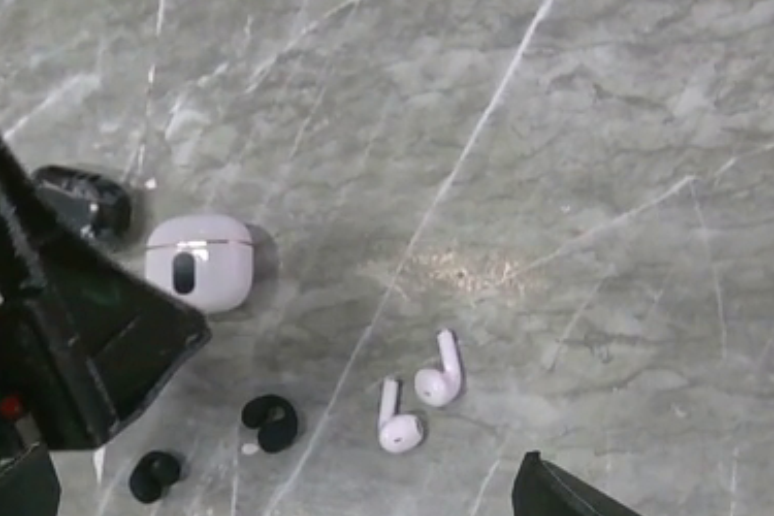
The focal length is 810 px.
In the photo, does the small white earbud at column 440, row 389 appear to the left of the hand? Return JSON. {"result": false}
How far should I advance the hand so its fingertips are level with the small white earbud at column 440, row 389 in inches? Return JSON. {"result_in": 4.9}
